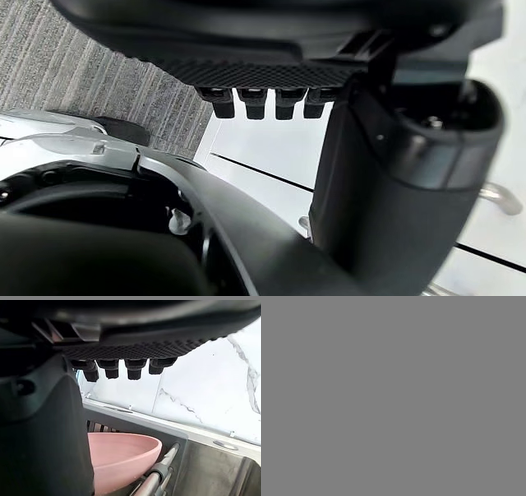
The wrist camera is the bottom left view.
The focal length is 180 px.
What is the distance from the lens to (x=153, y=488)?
11.7cm

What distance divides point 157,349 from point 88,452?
0.162 ft

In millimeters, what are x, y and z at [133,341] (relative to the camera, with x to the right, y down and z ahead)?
(1, -19, 64)

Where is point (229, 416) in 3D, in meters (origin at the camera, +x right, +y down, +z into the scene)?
(0.185, 0.035, 0.345)

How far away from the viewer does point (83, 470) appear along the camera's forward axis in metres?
0.064

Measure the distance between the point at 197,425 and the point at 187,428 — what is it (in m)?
0.025

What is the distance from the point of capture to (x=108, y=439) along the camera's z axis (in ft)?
0.712

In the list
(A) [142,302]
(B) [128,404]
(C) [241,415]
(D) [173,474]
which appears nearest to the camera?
(A) [142,302]

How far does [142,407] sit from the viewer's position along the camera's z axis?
412mm

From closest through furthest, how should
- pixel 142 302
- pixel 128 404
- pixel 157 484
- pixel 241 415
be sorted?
pixel 142 302 < pixel 157 484 < pixel 241 415 < pixel 128 404

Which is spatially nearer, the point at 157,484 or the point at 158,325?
the point at 158,325

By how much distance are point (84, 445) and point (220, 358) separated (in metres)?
0.358

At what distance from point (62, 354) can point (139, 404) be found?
361mm

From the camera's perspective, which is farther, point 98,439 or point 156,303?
point 98,439

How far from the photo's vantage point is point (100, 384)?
45.8 cm

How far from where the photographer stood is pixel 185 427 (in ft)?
1.173

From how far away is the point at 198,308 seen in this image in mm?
50

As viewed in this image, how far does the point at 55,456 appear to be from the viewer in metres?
0.053

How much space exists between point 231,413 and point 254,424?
41mm

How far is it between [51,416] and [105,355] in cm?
3.7

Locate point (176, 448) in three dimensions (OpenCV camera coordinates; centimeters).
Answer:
(5.1, 5.7, 20.6)

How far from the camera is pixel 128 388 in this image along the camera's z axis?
427 millimetres
